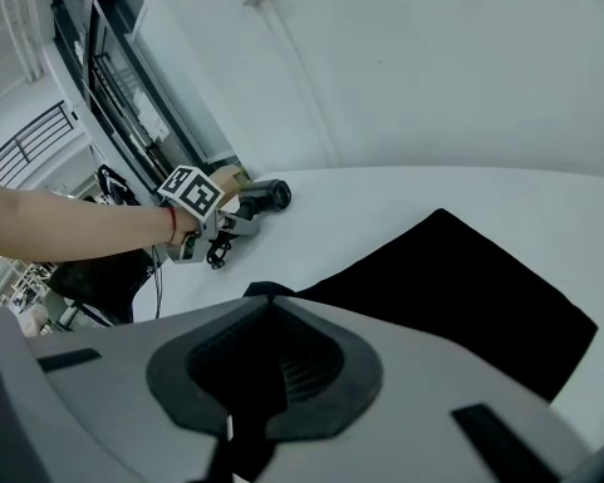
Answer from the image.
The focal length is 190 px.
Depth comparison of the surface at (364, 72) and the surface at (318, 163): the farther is the surface at (318, 163).
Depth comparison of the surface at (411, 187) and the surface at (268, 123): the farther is the surface at (268, 123).
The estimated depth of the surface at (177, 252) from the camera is 0.288 m.
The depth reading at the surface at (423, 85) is 0.265 m.
